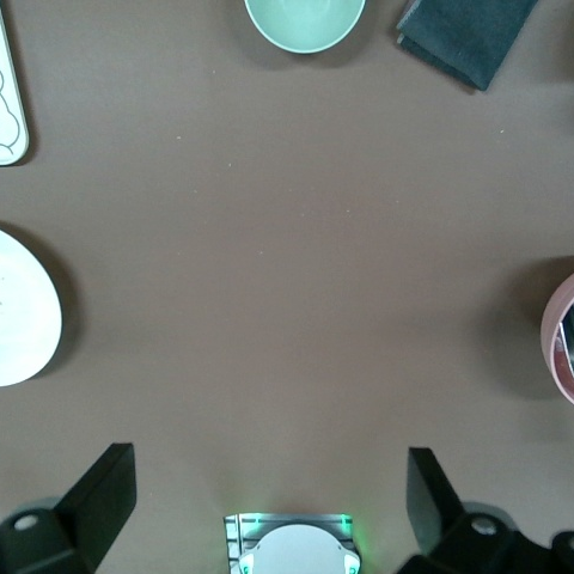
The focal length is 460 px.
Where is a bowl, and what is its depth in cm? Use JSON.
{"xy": [304, 26], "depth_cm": 48.6}
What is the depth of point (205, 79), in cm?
51.6
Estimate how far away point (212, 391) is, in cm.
64.3
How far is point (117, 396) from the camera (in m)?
0.65
